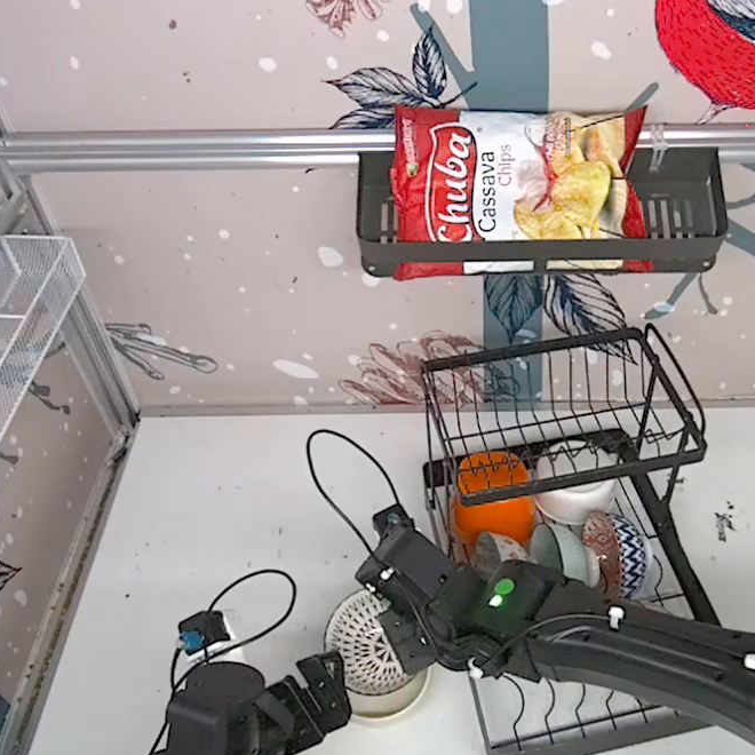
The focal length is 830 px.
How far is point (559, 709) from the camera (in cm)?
91.3
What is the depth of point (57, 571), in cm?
111.8
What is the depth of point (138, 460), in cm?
119.9
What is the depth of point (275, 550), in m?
1.079
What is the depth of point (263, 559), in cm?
106.6
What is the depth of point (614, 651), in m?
0.558
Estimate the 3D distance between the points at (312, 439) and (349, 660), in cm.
32.1
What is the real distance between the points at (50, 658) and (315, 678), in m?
0.501
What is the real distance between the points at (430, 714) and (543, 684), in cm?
35.9
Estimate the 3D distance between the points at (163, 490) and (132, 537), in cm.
8.4
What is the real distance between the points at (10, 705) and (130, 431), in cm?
43.6
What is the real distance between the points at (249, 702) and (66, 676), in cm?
48.9
